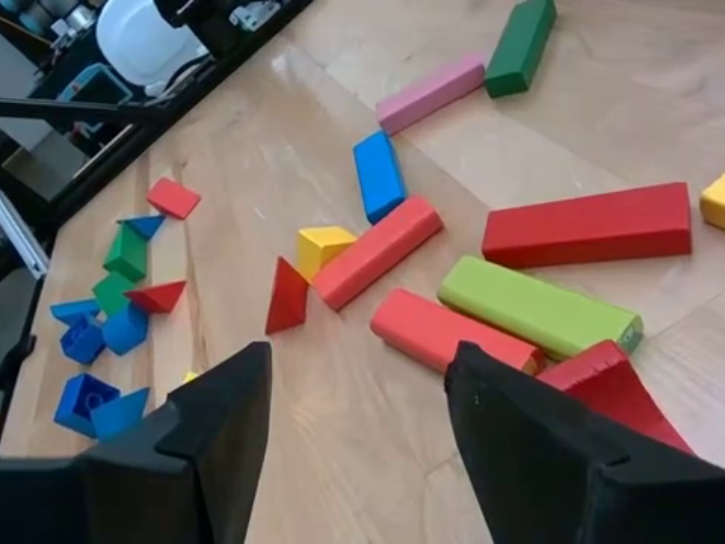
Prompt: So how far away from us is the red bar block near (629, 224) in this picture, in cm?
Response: approx. 18.9 cm

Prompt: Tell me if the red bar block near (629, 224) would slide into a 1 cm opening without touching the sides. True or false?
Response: false

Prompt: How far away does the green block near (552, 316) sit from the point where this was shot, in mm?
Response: approx. 186 mm

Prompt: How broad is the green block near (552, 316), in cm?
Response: approx. 2.4 cm

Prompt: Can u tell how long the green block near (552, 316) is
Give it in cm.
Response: approx. 7.8 cm

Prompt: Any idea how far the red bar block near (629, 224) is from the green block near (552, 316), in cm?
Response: approx. 4.8 cm

